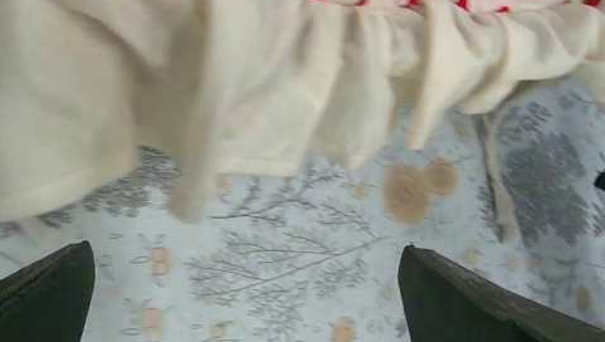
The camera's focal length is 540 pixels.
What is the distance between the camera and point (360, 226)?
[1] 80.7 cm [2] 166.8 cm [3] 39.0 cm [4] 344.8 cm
[3]
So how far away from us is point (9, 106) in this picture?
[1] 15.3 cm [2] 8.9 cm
[1]
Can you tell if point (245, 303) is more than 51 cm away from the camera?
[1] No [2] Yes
[1]
